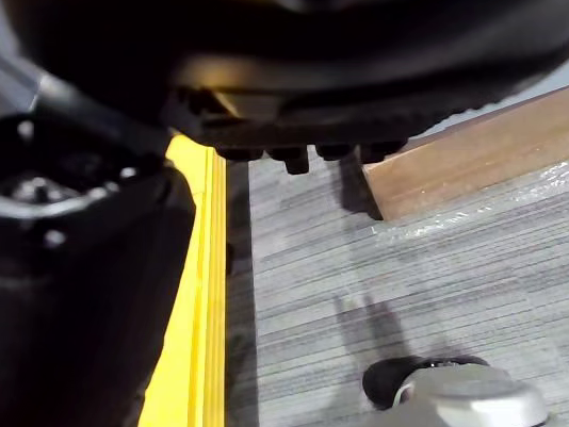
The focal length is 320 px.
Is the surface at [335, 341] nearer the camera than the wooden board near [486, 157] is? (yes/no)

no

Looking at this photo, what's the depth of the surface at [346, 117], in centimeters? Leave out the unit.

6.6

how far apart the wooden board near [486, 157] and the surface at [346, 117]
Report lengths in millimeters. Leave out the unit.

554

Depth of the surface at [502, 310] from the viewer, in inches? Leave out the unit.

20.9

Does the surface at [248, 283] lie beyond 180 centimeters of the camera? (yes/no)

no

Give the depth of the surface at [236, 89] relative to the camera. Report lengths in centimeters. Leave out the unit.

5.7

